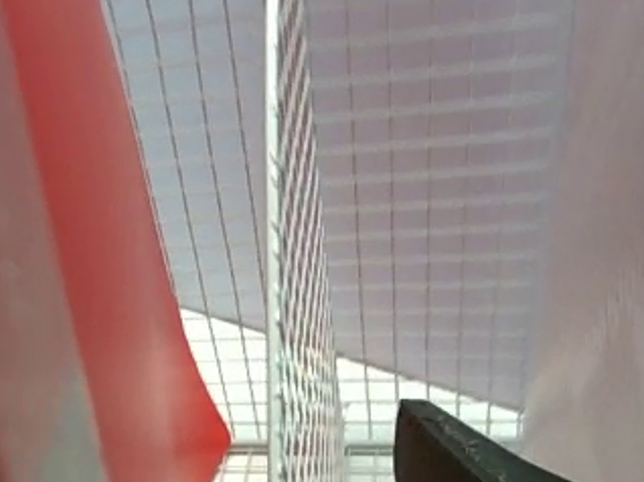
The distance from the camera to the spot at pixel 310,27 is 30.7 centimeters.
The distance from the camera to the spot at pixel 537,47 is 31.0 centimeters.
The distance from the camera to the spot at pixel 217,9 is 30.9 centimeters.
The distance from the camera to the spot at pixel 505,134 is 33.1 centimeters.
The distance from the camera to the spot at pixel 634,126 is 31.1 centimeters.
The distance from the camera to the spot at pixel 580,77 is 31.1 centimeters.
